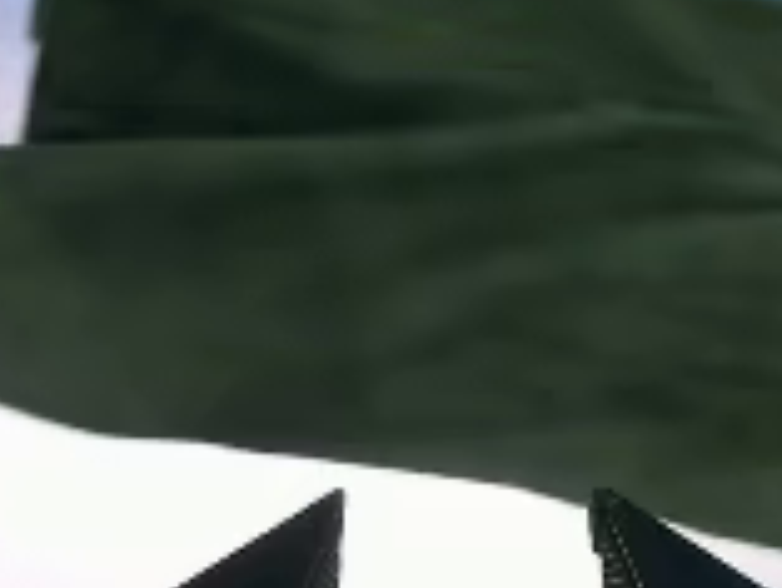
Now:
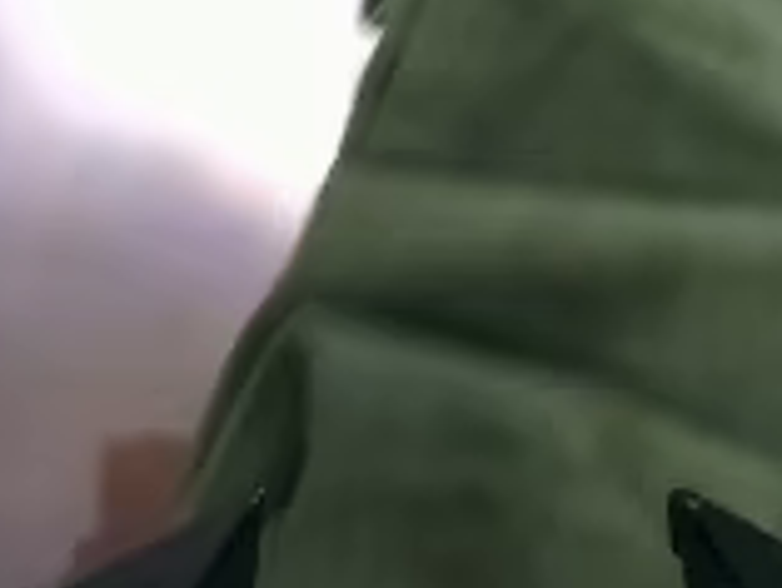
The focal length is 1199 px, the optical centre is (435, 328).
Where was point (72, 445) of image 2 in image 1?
out of view
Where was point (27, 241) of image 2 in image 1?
out of view
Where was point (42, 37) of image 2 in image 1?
out of view
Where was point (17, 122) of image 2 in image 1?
out of view
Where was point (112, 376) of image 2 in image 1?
out of view
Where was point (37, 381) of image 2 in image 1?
out of view
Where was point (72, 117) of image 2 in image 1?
out of view
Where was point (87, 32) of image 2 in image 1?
out of view
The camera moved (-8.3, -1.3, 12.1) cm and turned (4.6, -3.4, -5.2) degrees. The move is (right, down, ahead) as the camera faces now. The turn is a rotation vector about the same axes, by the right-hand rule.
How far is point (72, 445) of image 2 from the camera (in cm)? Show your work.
Match in image 1: out of view, so can't triangulate
Estimated depth ~ 25.1 cm
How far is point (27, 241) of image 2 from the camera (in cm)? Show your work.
Match in image 1: out of view, so can't triangulate
Estimated depth ~ 25.7 cm
